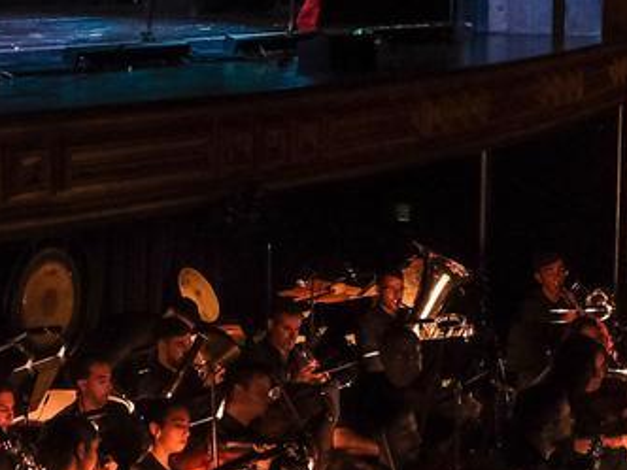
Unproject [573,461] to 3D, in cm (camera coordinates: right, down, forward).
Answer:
(87, 77, 779)

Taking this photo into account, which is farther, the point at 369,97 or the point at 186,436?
the point at 369,97

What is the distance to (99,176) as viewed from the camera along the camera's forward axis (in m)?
9.64

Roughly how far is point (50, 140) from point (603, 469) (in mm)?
2597

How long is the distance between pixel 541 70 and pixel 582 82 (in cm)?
98

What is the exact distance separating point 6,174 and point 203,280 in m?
2.51

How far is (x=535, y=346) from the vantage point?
37.9 ft

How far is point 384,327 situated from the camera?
1077 cm

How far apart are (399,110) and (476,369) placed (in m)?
1.95

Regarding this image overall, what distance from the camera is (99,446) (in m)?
8.06

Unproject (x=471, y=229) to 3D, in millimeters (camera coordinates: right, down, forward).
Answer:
(1061, -36, 15673)

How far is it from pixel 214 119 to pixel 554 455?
3002mm

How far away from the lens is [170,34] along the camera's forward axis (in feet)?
51.5

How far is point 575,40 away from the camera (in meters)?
15.7

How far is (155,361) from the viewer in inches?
380

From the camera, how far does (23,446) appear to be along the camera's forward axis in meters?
8.30

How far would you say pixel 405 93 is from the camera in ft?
38.9

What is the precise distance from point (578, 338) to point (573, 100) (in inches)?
218

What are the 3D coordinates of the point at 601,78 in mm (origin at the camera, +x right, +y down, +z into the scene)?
(1879, -1026, 15308)
